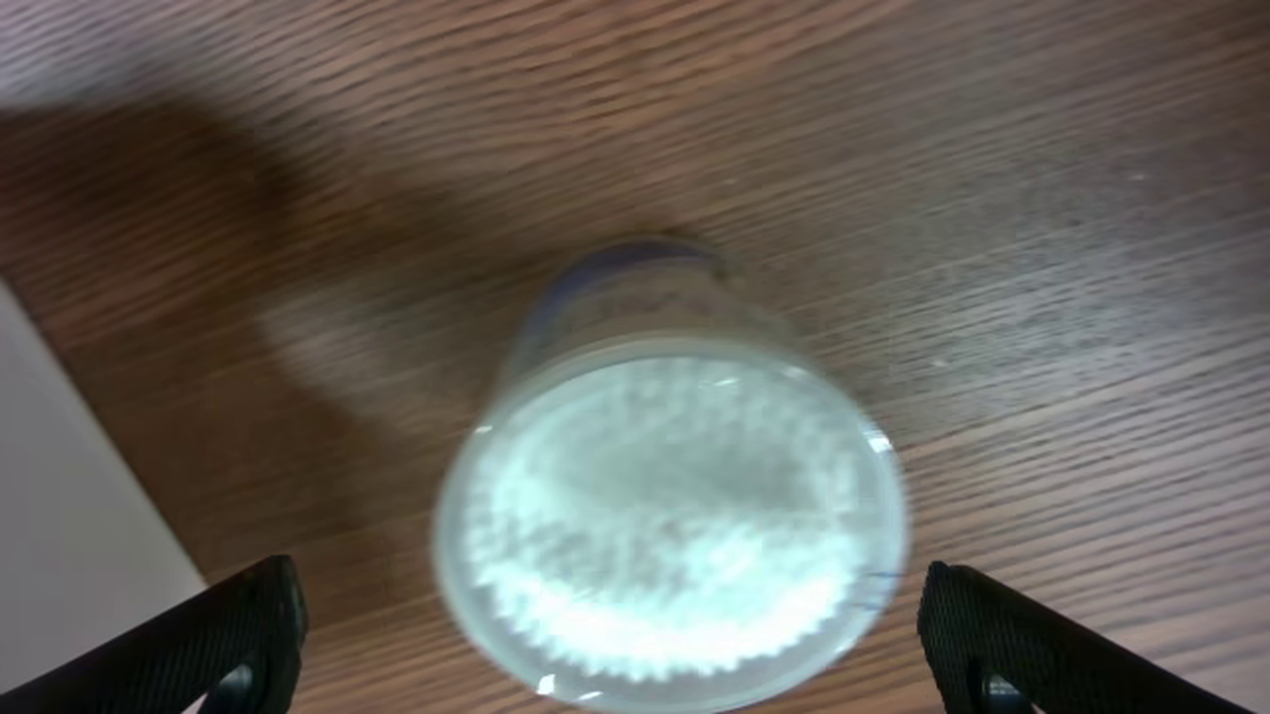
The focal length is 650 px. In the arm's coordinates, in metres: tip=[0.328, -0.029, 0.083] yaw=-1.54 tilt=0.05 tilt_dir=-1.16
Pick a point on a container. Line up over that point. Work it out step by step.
Container: pixel (671, 534)
Spot straight below the gripper: (623, 515)
Offset right in the image ~ 0.009 m
Offset up in the image ~ -0.004 m
Image right, in the arm's axes = (cos(yaw), sin(yaw)) = (cos(-1.54), sin(-1.54)) = (0.031, -1.000)
Image up, in the arm's axes = (-sin(yaw), cos(yaw)) = (1.000, 0.031)
Move = offset right * image right + offset up * image up = 0.009 * (0.031, -1.000) + (-0.004) * (1.000, 0.031) = (-0.004, -0.009) m
New position = tip + move = (0.328, -0.029) + (-0.004, -0.009) = (0.324, -0.038) m
Length of the move = sqrt((-0.004)**2 + (-0.009)**2) = 0.010 m
Already lined up (within 0.02 m)? 0.010 < 0.02, so yes
